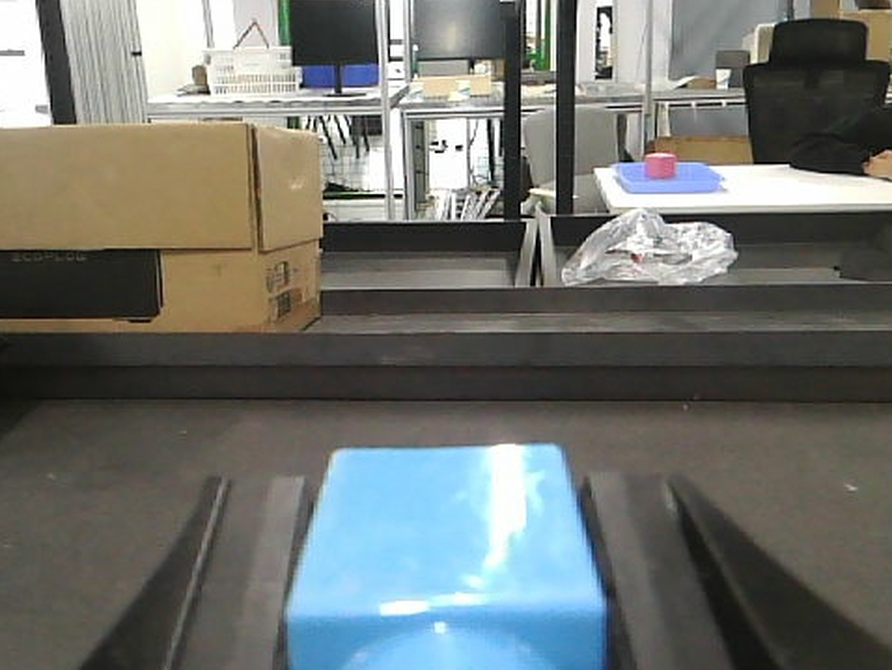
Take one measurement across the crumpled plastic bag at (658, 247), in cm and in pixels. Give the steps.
Actual size ~ 26.1 cm
Edge pixels: (579, 247), (734, 247)
Size in pixels = 734 - 579 = 155 px
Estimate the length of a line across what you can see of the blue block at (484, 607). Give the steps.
Actual size ~ 2.8 cm
Edge pixels: (286, 607), (607, 607)
Size in pixels = 607 - 286 = 321 px
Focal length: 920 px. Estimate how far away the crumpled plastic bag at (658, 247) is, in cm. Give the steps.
Depth = focal length * actual size / size in pixels = 920 * 26.1 / 155 = 154.9 cm
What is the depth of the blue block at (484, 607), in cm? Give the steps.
Depth = focal length * actual size / size in pixels = 920 * 2.8 / 321 = 8.0 cm
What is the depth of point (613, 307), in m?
1.163
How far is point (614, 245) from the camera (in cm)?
162.2
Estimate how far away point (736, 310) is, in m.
1.139
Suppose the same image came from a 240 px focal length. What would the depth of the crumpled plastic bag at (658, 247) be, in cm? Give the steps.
Depth = focal length * actual size / size in pixels = 240 * 26.1 / 155 = 40.4 cm
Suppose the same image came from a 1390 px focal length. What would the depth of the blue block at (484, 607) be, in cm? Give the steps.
Depth = focal length * actual size / size in pixels = 1390 * 2.8 / 321 = 12.1 cm
